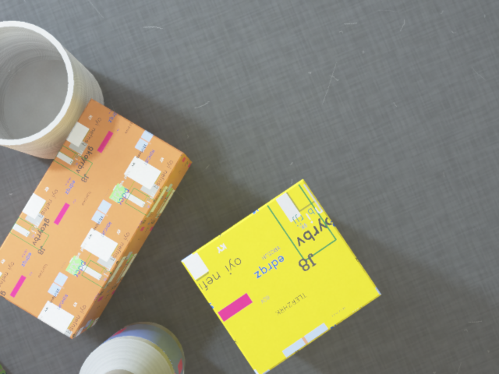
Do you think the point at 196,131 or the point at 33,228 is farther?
the point at 196,131

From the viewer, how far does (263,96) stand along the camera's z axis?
0.578 meters

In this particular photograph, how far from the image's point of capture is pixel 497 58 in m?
0.580

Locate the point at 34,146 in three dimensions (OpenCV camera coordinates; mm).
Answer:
(-129, -25, 494)

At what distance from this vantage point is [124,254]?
0.505 m

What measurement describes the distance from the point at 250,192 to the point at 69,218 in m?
0.134

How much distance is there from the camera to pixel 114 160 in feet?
1.643

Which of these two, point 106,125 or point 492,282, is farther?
point 492,282

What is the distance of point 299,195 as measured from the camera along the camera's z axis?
15.40 inches

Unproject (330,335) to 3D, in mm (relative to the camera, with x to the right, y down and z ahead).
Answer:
(56, 103, 571)

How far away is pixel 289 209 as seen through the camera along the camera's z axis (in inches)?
15.39

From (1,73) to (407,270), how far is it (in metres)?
0.307

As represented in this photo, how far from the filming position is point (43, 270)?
0.498 meters

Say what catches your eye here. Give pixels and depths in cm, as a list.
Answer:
- box (88,220): 49.9 cm

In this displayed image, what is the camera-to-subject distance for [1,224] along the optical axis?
57.4cm

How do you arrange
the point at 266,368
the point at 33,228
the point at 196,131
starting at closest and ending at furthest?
the point at 266,368 < the point at 33,228 < the point at 196,131

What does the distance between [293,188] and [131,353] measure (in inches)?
6.10

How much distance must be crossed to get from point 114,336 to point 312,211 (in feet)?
0.610
